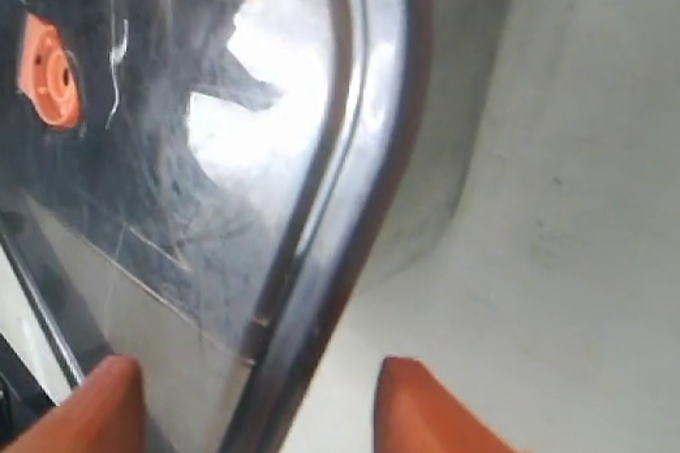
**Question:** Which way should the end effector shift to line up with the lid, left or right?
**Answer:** Left

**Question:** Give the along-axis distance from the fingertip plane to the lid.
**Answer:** 4.7 centimetres

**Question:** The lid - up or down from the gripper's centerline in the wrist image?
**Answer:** Up

